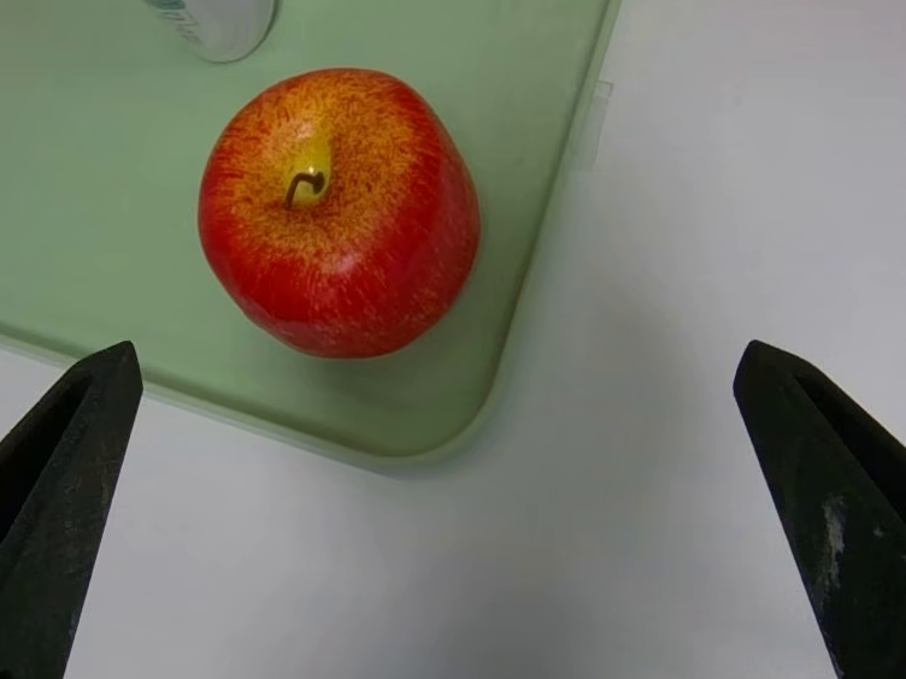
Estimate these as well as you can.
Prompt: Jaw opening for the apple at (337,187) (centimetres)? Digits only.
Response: 7.0

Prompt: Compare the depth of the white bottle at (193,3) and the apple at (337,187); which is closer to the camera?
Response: apple

